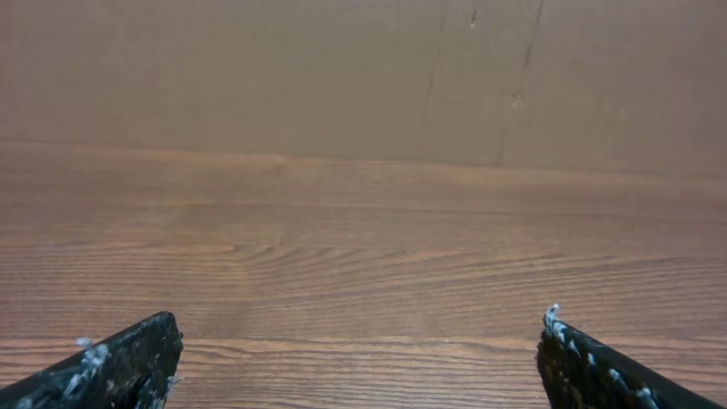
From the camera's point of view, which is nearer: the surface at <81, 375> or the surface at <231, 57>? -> the surface at <81, 375>
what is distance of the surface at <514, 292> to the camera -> 36.7 cm
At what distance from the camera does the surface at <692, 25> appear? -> 56.5 cm
